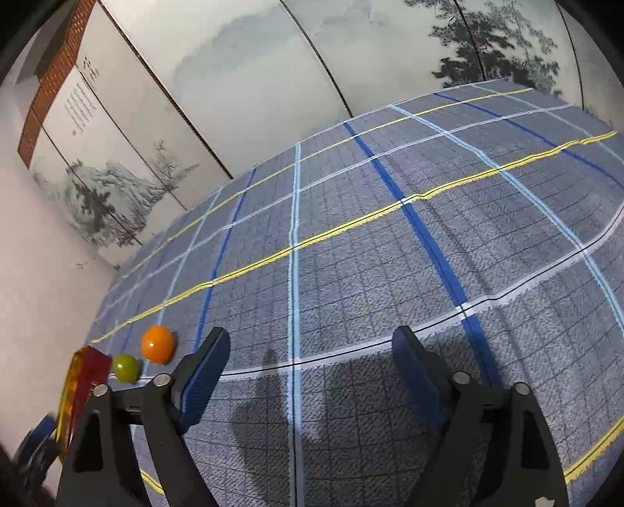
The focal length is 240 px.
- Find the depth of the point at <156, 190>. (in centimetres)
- Roughly 107.7 centimetres from the viewpoint.
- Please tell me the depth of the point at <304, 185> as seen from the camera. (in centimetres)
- Roughly 30.3 centimetres.
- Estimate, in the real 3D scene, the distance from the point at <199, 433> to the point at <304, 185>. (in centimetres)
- roughly 29.6 centimetres
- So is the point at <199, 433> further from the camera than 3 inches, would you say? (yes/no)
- Yes.
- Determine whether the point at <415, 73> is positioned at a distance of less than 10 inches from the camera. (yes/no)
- No.
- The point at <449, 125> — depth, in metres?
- The point at <449, 125> sits about 0.242 metres away.
